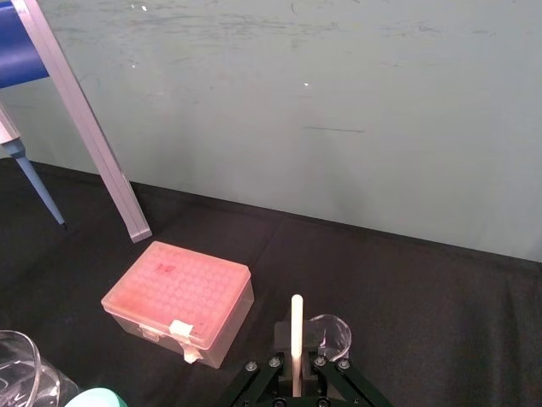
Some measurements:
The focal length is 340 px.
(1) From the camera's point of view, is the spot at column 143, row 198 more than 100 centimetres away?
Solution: no
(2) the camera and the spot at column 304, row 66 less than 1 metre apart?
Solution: yes
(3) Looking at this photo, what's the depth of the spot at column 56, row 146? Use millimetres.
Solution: 1095 millimetres
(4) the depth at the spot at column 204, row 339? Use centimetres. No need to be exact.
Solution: 27 centimetres
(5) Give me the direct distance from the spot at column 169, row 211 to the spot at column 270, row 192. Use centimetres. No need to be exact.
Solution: 39 centimetres
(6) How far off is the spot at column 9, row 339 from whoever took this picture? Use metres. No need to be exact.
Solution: 0.22 metres
